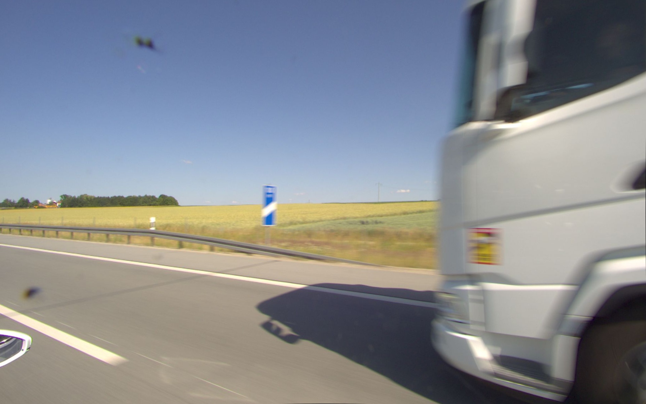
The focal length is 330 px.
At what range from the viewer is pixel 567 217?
2.14m

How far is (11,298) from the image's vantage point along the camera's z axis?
5793 millimetres

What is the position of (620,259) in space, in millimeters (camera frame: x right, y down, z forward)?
(1761, 292, 1959)

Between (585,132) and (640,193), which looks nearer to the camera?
(640,193)

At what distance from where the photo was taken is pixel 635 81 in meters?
1.84

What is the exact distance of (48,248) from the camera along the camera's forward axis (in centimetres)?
1351

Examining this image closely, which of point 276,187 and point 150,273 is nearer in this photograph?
point 150,273

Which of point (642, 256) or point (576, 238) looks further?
point (576, 238)

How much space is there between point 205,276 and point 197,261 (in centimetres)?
255

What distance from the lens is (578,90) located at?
2.03m

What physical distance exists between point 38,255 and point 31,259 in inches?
48.7

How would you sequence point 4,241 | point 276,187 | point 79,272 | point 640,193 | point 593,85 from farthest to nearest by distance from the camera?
point 4,241, point 276,187, point 79,272, point 593,85, point 640,193

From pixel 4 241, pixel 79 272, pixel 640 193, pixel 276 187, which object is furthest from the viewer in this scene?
pixel 4 241

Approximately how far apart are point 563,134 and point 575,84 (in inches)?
11.7

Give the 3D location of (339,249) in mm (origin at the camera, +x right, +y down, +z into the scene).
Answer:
(690, 1716, 14276)

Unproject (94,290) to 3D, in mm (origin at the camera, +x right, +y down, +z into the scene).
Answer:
(-4439, 1523, 6398)

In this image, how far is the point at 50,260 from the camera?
10.5 m

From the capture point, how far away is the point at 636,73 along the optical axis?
1740mm

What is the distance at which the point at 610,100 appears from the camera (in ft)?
6.67

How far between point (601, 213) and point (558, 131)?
568 millimetres

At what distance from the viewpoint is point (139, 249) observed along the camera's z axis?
13.3 meters

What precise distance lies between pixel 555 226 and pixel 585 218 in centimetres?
17

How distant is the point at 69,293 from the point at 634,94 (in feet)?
26.6
